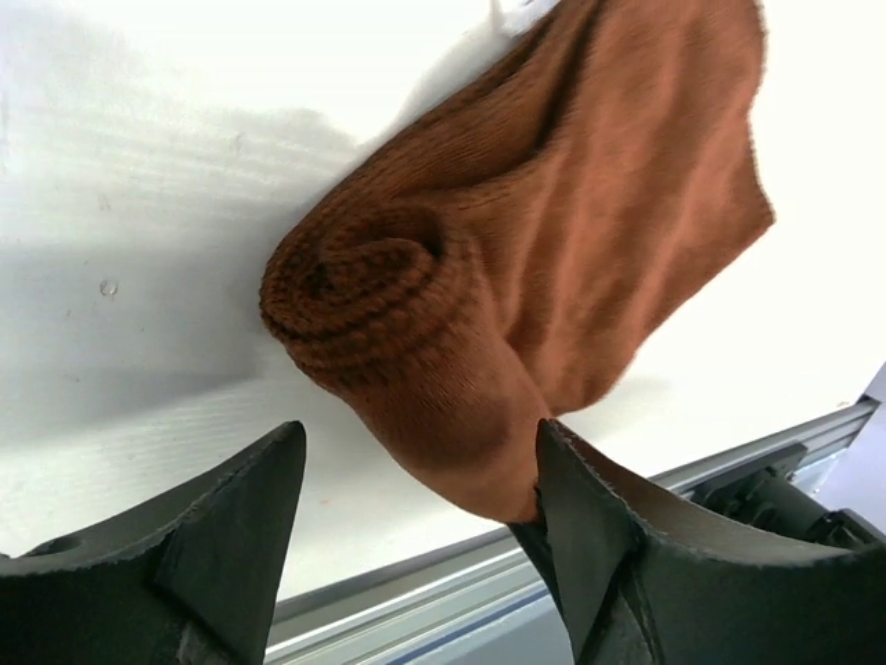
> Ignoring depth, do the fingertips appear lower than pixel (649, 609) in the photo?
no
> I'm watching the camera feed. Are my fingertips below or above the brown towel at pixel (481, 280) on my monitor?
below
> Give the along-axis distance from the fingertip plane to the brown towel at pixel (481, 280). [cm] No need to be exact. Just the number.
3
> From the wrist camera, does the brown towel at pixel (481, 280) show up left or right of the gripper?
right
